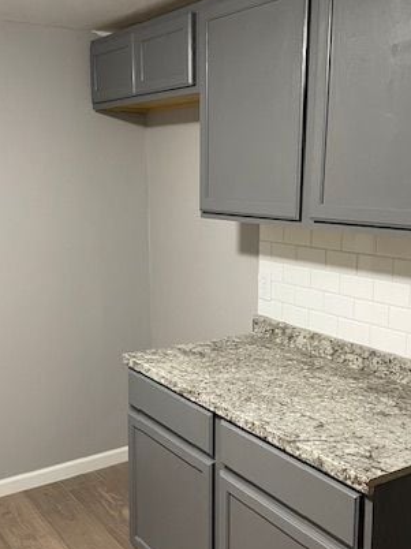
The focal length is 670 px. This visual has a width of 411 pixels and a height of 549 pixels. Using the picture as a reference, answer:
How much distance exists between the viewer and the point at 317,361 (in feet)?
8.24

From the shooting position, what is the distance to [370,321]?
7.79ft

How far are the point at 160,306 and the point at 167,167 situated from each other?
0.75 metres

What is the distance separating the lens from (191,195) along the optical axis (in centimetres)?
325

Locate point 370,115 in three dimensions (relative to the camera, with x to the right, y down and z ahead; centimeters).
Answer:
(46, -44, 190)

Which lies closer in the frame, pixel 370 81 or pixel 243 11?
pixel 370 81

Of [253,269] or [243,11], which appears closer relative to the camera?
[243,11]

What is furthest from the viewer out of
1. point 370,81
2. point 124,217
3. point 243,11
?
point 124,217

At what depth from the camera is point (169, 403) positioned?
2.32 m

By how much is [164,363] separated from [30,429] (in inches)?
50.6

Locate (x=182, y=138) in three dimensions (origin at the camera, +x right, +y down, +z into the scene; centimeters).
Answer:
(-11, -65, 327)

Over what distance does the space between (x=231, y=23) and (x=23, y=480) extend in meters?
2.39

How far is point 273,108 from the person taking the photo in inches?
86.9

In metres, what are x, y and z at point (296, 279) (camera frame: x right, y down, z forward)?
(0.36, 0.02, 2.68)

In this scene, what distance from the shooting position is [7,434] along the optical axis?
3.31 metres

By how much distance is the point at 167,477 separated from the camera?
2.39 metres

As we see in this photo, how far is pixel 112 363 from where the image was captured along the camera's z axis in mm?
3621

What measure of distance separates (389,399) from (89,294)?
185 centimetres

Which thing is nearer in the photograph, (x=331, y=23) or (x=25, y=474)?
(x=331, y=23)

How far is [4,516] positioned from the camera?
3.12 m

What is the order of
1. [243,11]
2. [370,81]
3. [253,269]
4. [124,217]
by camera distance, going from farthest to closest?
[124,217] > [253,269] > [243,11] > [370,81]

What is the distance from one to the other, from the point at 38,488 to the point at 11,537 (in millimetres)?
466

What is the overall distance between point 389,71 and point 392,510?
114 cm
